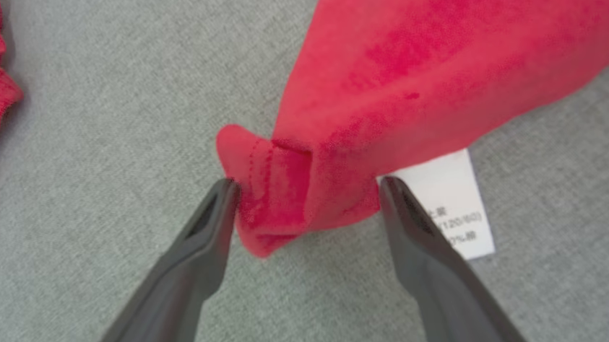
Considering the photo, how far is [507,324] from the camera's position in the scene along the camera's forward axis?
0.062 meters

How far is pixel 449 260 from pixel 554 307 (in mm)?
44

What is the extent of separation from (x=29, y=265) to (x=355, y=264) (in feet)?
0.473

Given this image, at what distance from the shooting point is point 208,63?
0.139m

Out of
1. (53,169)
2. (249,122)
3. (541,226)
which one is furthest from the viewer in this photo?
(53,169)

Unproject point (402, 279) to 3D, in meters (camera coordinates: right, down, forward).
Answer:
(0.024, 0.027, 0.087)

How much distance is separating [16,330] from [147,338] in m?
0.137

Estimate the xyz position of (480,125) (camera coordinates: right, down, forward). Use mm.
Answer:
(51, -13, 103)

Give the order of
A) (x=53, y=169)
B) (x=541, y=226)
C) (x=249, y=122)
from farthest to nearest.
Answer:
(x=53, y=169) > (x=249, y=122) > (x=541, y=226)

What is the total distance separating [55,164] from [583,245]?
202 mm

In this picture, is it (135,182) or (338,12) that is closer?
(338,12)

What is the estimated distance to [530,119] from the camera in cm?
10.1

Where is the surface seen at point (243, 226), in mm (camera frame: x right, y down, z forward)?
(-19, 17, 110)

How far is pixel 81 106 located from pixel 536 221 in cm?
18.5

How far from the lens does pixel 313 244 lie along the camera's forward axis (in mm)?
114

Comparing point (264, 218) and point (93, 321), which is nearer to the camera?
point (264, 218)

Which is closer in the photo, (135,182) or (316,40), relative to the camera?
(316,40)

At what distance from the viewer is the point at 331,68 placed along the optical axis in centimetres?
10.5

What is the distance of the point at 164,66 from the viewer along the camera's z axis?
14.8 centimetres

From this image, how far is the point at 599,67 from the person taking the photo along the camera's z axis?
0.318 feet

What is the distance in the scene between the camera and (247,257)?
0.120 meters

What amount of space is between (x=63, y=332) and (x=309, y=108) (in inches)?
5.25

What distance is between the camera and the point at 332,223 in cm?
11.1
